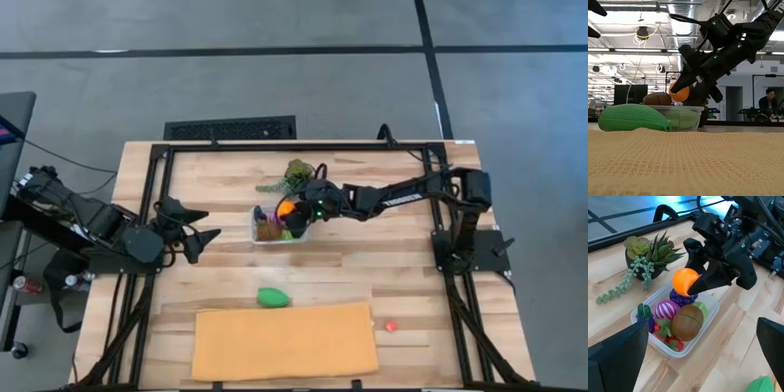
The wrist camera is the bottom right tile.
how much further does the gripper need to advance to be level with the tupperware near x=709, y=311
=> roughly 0.264 metres
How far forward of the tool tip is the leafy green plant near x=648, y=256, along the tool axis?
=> roughly 0.298 metres
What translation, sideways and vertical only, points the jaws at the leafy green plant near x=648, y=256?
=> 0.093 metres to the left; 0.005 metres up
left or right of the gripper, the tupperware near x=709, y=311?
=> right
